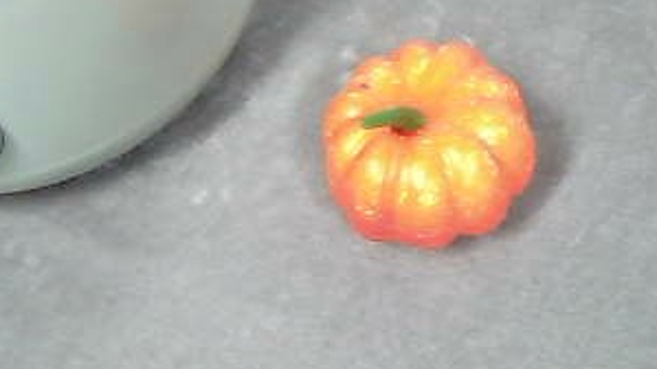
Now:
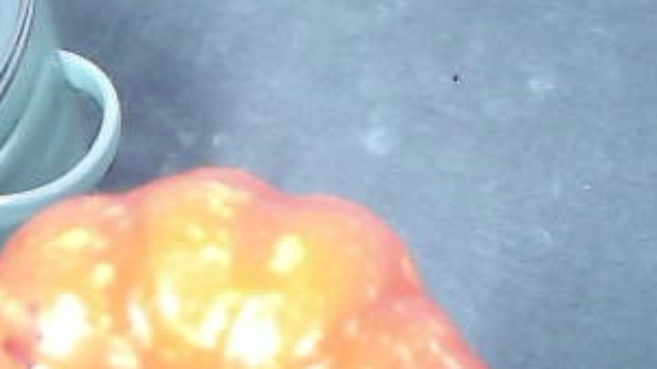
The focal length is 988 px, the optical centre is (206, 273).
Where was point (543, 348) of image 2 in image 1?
out of view
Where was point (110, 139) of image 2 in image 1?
out of view
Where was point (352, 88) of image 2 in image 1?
out of view
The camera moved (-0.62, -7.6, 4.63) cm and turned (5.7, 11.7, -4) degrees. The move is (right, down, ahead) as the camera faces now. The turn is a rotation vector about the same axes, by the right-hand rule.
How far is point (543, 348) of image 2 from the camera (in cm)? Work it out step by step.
Match in image 1: out of view, so can't triangulate
Depth ≈ 41.4 cm
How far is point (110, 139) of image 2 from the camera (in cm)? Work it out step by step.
Match in image 1: out of view, so can't triangulate
Depth ≈ 32.7 cm
